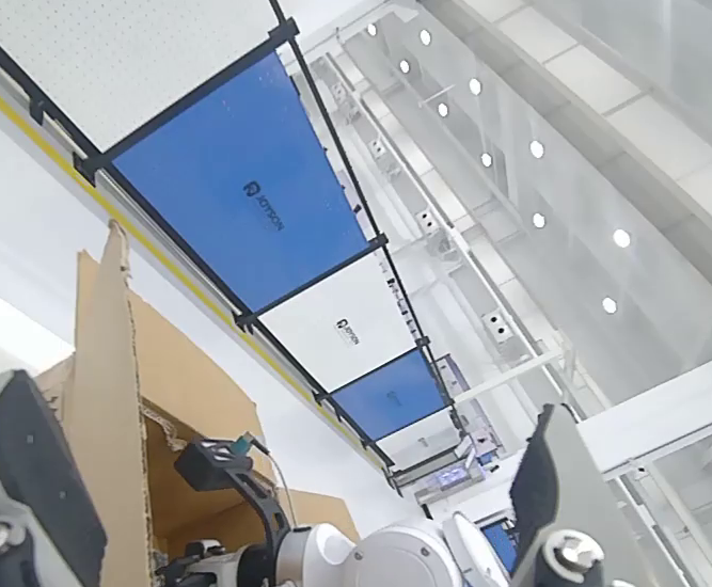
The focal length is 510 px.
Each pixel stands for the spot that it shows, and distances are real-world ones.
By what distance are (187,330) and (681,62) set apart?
27.440ft

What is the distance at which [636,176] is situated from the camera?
8.659 m

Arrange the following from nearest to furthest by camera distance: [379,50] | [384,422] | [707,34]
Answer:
[384,422]
[707,34]
[379,50]

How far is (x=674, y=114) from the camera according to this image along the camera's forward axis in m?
8.318

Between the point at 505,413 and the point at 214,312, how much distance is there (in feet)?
21.599

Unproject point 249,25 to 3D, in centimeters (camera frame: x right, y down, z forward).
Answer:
(-45.7, -112.7, 230.5)

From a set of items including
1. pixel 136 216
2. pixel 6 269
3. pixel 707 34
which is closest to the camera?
pixel 6 269

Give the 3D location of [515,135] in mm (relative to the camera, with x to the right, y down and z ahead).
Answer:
(2831, -2805, 10160)

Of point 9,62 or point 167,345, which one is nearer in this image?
point 167,345

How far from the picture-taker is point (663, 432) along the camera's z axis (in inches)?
272.86

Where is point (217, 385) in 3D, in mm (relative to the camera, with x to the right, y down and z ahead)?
(-153, 101, 550)

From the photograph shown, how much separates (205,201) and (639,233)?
7909 millimetres

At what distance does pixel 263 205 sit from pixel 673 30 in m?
7.627

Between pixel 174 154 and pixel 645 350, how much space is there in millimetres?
8426

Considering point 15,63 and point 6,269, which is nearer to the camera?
point 6,269

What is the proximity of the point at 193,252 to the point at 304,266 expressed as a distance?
0.734m

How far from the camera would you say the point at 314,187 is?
2.978 m

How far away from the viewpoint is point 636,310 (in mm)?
9085

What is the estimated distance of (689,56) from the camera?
7876 mm

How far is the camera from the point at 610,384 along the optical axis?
27.776ft

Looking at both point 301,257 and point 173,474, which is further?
point 301,257

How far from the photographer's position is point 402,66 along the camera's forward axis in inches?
436.59

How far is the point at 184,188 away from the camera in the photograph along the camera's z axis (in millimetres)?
2665
